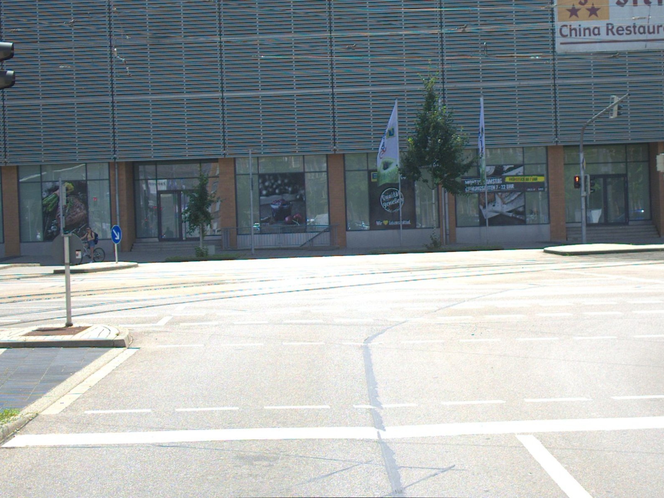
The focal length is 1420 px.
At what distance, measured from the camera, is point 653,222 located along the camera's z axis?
70130 mm

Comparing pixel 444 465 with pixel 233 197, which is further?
pixel 233 197

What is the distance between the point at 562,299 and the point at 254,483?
14891 millimetres

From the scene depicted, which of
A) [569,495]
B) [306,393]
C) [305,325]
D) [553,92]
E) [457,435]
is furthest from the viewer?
[553,92]

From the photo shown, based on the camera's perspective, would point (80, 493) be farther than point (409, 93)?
No

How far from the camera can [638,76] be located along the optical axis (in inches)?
2690

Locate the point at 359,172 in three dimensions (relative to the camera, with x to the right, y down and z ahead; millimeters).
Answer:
(1327, -3740, 69587)

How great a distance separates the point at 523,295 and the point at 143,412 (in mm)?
13618

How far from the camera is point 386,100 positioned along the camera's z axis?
226 ft

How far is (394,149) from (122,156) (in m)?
13.4

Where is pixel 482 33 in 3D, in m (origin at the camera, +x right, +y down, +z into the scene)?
(7.27, -10.30, 68.53)

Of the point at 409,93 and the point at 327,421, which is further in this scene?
the point at 409,93

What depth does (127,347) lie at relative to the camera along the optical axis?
1606 centimetres

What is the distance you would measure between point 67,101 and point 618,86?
26779 mm

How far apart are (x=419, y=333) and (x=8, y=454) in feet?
29.6

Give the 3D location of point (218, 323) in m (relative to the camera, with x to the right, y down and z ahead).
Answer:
(-1.54, 1.01, 19.33)

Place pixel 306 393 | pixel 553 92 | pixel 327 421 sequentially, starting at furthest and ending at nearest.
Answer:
pixel 553 92
pixel 306 393
pixel 327 421

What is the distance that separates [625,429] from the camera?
10.0 m

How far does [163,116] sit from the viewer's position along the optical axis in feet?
227

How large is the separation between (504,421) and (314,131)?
5892cm

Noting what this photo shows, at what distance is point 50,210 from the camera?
231 feet

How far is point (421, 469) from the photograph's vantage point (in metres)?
8.66

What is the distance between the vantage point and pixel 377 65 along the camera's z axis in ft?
226
